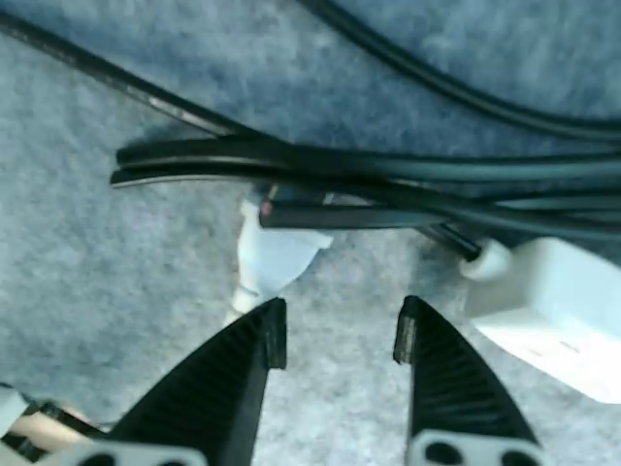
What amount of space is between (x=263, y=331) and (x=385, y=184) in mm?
49

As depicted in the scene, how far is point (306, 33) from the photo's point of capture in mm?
100

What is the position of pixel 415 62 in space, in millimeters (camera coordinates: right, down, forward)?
(22, -39, 100)

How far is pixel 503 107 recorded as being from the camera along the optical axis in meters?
0.103

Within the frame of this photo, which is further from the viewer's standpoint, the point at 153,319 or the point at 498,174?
the point at 153,319

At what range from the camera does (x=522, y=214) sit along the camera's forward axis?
105 millimetres

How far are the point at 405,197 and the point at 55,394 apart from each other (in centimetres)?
14.9

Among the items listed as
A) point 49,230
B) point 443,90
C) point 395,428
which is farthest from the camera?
point 395,428

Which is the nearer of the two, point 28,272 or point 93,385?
point 28,272

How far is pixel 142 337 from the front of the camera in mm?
147

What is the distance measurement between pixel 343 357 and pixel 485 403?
63 mm

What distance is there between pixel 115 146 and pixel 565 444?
0.583 feet

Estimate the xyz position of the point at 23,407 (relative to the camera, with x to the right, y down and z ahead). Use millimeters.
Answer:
(-112, 66, 165)

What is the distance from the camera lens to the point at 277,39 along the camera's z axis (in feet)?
0.332

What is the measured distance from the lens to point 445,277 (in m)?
0.128

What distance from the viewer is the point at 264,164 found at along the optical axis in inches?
4.14

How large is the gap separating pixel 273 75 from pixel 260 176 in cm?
2.4

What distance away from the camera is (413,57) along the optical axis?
0.327 ft

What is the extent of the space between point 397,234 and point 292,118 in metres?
0.043

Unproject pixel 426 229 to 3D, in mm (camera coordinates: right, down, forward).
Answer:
(28, -1, 115)

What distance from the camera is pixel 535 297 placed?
0.101 metres

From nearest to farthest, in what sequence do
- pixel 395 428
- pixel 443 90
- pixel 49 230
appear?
pixel 443 90
pixel 49 230
pixel 395 428

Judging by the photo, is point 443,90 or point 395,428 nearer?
point 443,90
